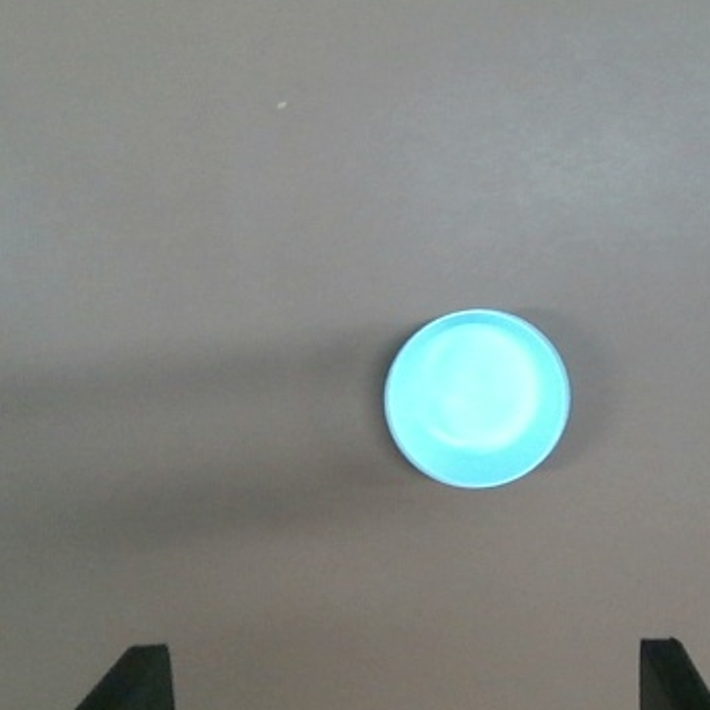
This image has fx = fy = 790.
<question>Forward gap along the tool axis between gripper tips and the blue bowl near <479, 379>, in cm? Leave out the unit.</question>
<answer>39.5</answer>
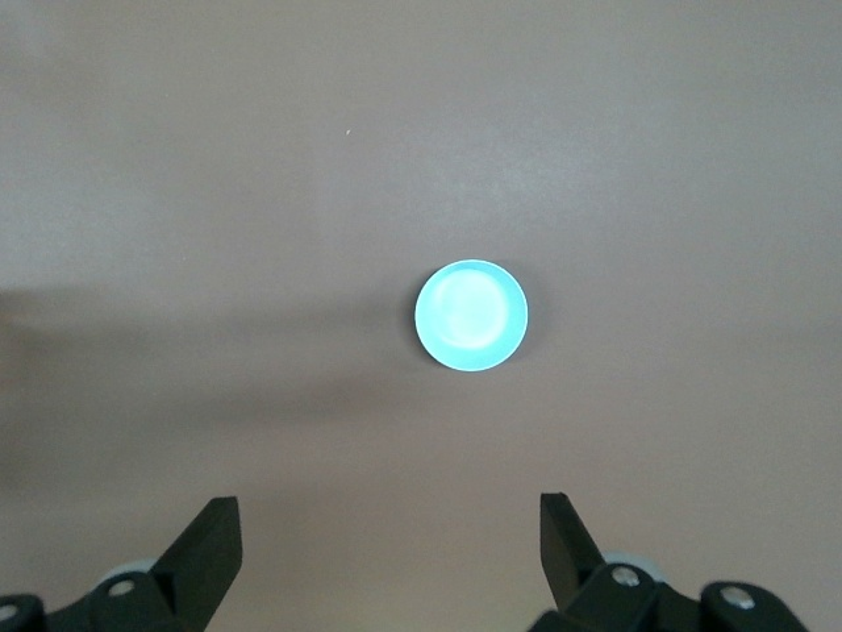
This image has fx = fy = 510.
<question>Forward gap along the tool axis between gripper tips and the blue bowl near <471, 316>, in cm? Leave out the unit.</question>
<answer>41.5</answer>
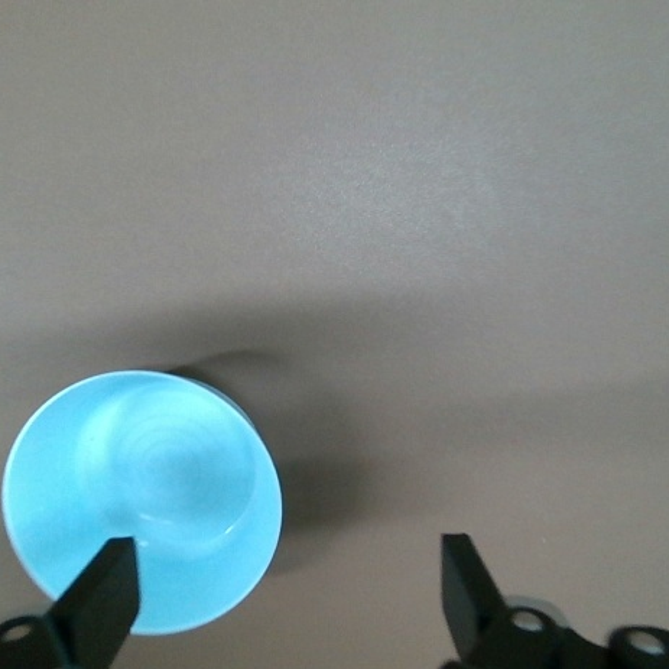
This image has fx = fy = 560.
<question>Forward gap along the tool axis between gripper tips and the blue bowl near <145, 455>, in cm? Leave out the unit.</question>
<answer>11.7</answer>
